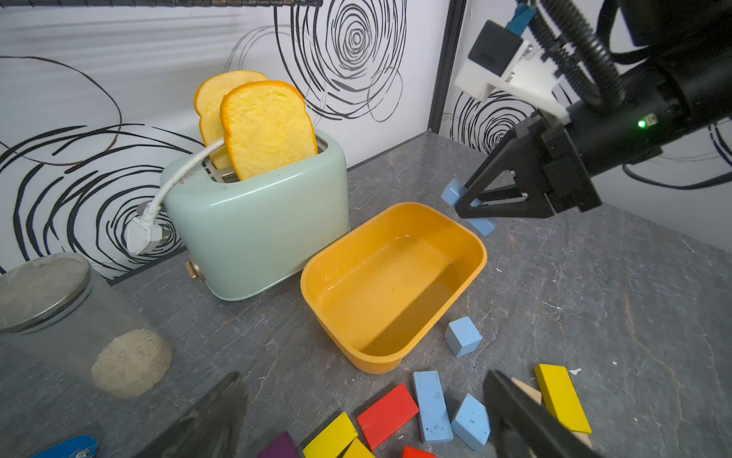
Prompt: In a sideways sweep starting at the far left edge of the camera view, does the gripper line up with the light-blue cube at (463, 337) before or after its current spot?
Response: After

Prompt: Cropping slivers off the image's upper edge, which object is lost sooner, the light-blue cube at (463, 337) or the blue brick at (471, 426)?
Response: The light-blue cube

